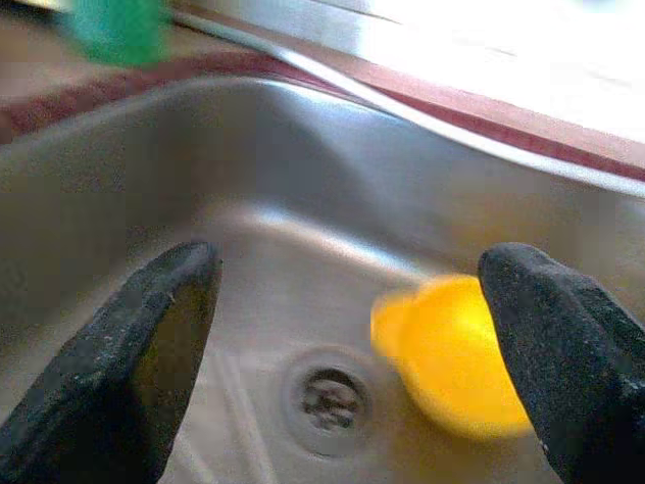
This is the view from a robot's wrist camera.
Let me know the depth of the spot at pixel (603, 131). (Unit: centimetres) 33.2
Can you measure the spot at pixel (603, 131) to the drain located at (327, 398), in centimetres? 30.7
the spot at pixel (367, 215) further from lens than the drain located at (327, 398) yes
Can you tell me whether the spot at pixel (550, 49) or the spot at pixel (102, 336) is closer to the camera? spot at pixel (102, 336)
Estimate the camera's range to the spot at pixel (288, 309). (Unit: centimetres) 33.3
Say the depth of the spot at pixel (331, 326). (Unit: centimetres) 32.7
